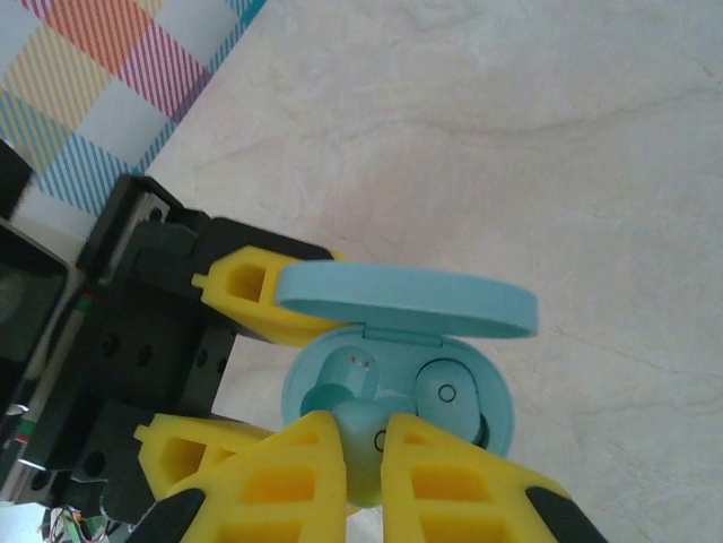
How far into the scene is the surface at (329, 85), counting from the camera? ~46.2cm
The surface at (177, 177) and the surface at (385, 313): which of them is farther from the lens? The surface at (177, 177)
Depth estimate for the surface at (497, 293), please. ~8.7cm
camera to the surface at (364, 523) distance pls ~29.0cm
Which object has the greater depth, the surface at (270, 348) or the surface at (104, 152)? The surface at (104, 152)
